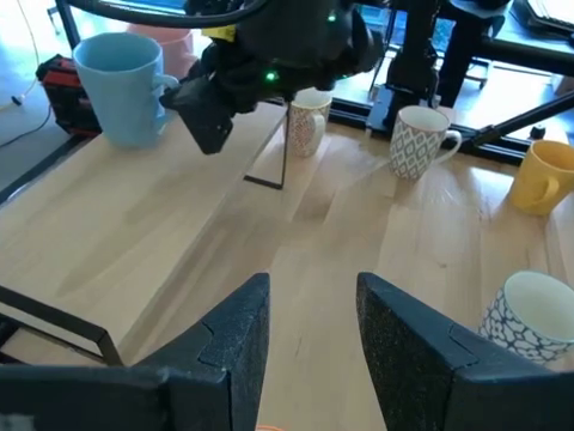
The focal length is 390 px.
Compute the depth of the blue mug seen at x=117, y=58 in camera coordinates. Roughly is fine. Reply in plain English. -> 17 inches.
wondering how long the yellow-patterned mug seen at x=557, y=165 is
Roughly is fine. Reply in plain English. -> I'd say 5 inches.
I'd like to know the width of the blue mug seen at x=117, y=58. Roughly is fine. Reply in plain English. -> Close to 3 inches.
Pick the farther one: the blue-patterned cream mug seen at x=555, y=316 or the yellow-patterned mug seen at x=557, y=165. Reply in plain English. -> It's the yellow-patterned mug.
